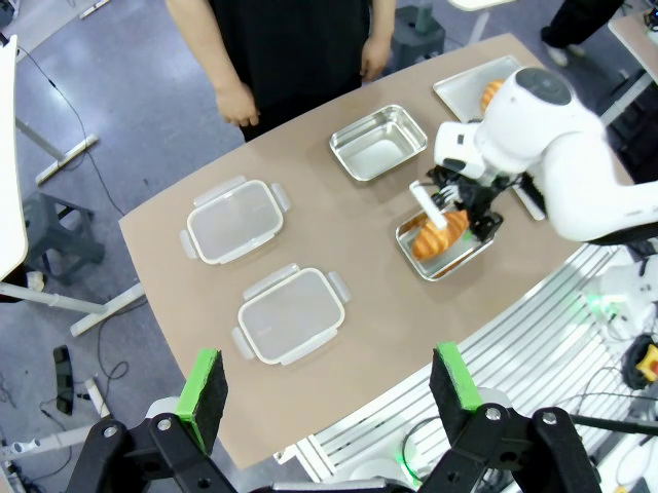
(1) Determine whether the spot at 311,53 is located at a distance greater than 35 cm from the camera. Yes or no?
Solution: yes
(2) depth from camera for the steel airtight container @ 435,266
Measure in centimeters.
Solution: 71.9
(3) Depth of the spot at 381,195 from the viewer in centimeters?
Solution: 76.2
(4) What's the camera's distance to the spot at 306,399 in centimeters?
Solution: 66.5
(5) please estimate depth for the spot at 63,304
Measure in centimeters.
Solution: 124.8
